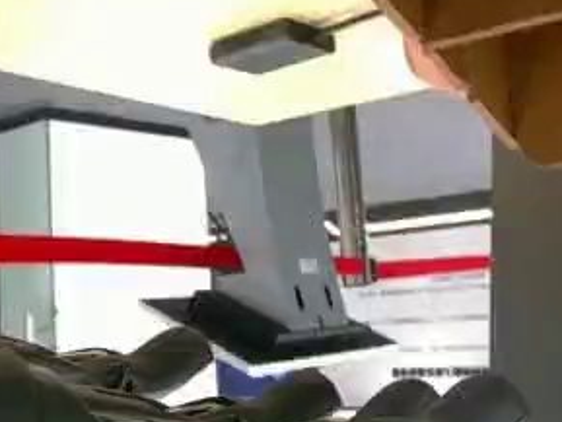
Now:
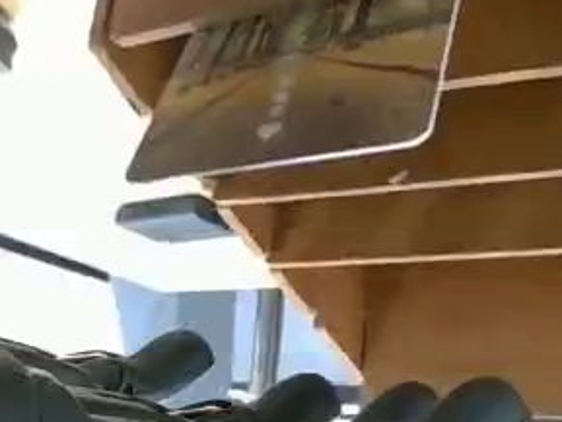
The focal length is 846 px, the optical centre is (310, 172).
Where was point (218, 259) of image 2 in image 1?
[314, 81]
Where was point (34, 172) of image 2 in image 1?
[129, 24]
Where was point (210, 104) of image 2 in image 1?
out of view
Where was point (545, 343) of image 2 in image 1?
out of view
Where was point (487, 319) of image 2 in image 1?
out of view
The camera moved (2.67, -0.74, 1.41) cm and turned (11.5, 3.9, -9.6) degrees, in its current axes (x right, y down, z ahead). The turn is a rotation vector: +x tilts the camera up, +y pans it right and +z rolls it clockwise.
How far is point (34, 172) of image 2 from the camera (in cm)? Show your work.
In image 1: (129, 24)
Lens distortion: small
Corrected for the turn = (129, 24) rotated by (-11.5, -3.9, 9.6) degrees = (85, 161)
Disparity in x = 85 − 34 = 51 px
Pixels from centre = 85 − 310 = -225 px
Depth = (focal length × move right − pixels from centre × move ahead) ÷ disparity = (846 × 2.67 − (-225) × 1.41) ÷ 51 = (2258.82 − (-317.25)) ÷ 51 = 2576.07 ÷ 51 = 50.5 cm
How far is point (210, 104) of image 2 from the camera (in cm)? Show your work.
In image 1: out of view, so can't triangulate
Depth ≈ 14.3 cm
